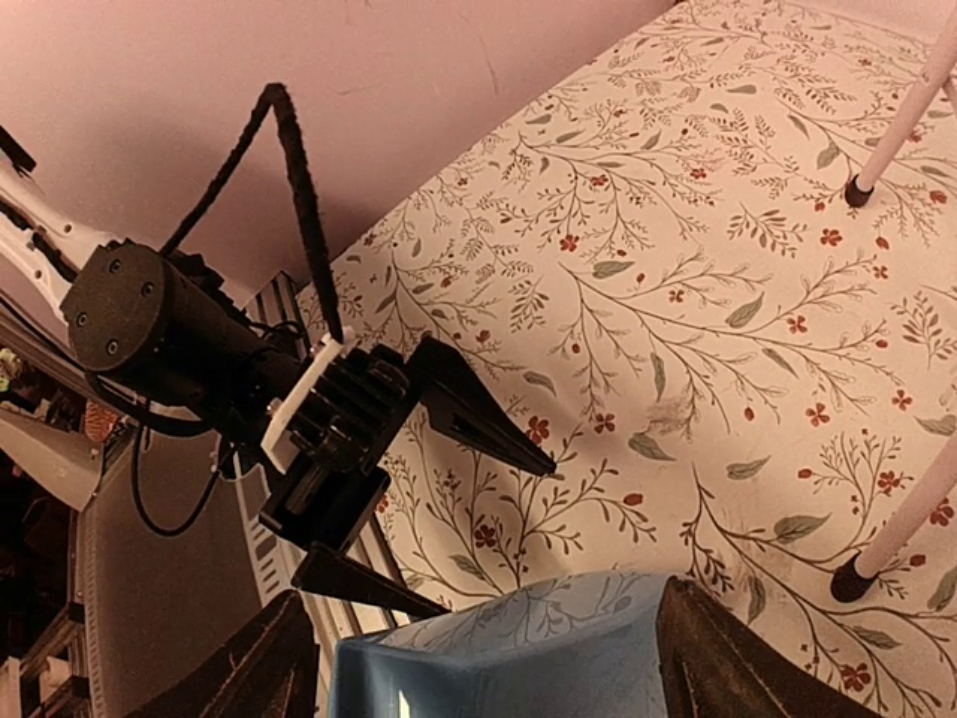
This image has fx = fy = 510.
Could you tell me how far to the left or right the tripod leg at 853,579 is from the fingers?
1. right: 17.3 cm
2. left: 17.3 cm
1.
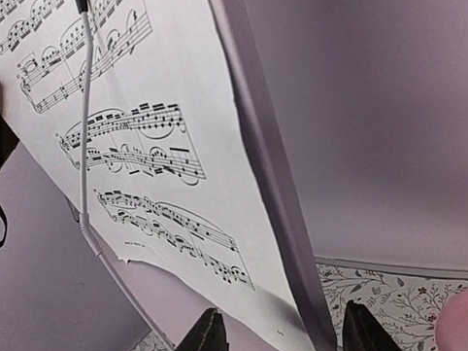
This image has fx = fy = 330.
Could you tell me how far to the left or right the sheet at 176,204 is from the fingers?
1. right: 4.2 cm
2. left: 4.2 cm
2.
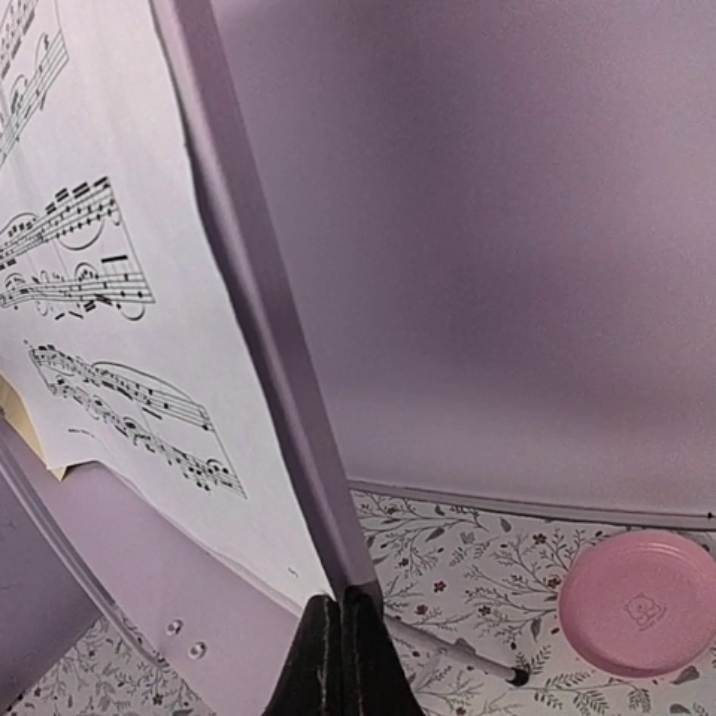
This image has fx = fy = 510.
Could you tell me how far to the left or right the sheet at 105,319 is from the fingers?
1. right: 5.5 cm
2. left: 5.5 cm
2.
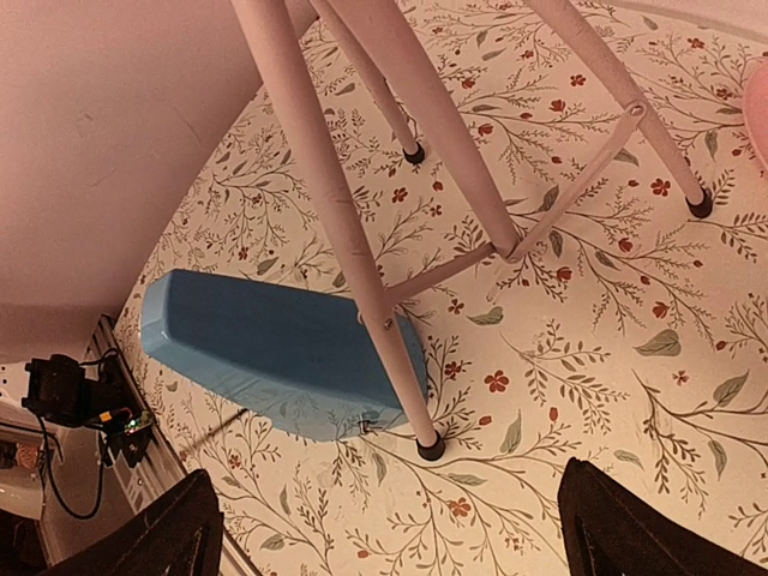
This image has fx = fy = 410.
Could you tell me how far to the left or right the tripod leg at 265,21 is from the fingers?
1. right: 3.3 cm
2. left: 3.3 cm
2.
